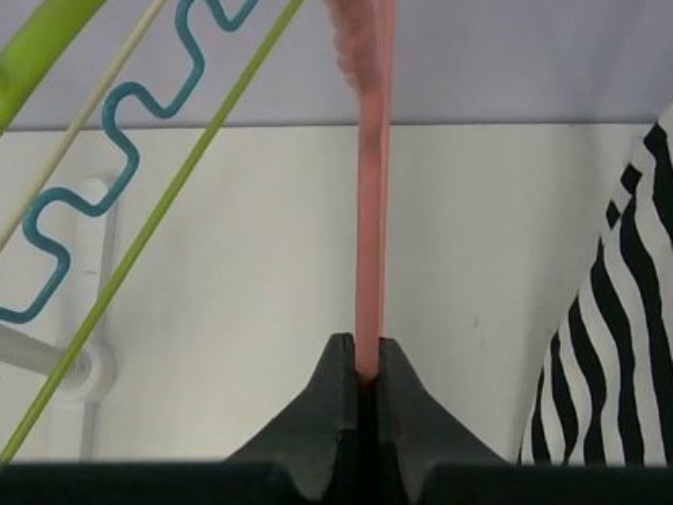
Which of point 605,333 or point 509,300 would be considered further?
point 509,300

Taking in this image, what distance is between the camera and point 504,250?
593 mm

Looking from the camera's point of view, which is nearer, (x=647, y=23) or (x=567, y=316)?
(x=567, y=316)

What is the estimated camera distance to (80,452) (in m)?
0.543

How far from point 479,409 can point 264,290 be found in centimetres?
22.2

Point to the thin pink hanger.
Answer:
(372, 114)

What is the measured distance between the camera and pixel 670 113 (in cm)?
33.5

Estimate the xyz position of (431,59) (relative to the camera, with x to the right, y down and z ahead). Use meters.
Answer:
(0.082, -0.166, 0.547)

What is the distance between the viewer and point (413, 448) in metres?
0.081

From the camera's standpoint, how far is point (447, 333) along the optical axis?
0.571 metres

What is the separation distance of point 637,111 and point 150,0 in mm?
456

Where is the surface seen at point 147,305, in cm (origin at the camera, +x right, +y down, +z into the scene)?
(-17.4, 4.9, 60.0)

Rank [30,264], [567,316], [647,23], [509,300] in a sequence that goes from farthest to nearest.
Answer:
1. [30,264]
2. [509,300]
3. [647,23]
4. [567,316]

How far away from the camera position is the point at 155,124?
65.9cm

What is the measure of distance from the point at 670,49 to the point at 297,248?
37.0 centimetres

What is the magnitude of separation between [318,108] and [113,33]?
0.639 feet

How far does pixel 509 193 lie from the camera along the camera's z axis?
2.010 feet

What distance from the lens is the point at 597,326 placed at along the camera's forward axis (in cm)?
40.0
